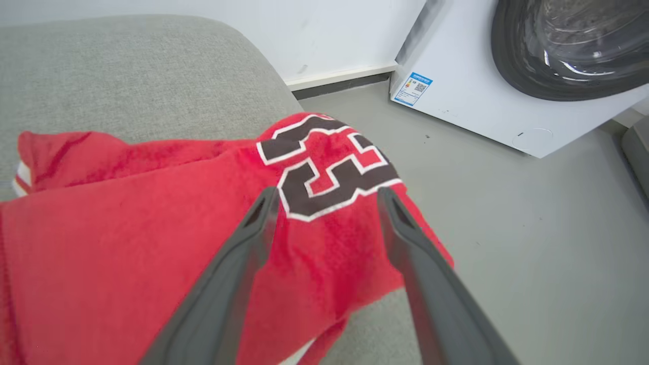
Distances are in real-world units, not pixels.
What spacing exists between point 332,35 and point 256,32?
8.20 inches

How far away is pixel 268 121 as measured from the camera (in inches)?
8.92

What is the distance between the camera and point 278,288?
0.419 ft

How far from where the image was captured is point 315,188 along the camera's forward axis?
0.474 ft

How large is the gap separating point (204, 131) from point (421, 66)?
80.0cm

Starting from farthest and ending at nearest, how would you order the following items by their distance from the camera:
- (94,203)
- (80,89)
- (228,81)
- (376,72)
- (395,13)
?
(376,72), (395,13), (228,81), (80,89), (94,203)

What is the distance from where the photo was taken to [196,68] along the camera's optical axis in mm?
237

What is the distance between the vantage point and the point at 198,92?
0.220 meters

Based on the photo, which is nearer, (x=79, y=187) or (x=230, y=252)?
(x=230, y=252)

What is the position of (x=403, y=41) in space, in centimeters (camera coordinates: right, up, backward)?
(26.1, 45.1, -80.9)

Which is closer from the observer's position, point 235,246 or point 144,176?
point 235,246

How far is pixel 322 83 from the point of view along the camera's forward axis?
2.407ft

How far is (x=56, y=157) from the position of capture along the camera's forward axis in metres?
0.130

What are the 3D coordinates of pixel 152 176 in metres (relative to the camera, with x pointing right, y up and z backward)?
(-0.095, 0.002, -0.137)

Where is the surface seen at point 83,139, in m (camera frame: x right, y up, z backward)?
(-0.139, 0.023, -0.139)

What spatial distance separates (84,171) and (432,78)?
3.023ft

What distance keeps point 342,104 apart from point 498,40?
481 mm

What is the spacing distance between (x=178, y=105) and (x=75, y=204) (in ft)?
0.365

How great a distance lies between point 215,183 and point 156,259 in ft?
0.156

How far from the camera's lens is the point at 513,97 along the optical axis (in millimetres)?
847

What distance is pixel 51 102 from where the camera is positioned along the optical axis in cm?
17.2

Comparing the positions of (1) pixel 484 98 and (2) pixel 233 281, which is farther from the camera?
(1) pixel 484 98

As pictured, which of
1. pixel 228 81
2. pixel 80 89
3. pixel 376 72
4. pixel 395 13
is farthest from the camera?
pixel 376 72
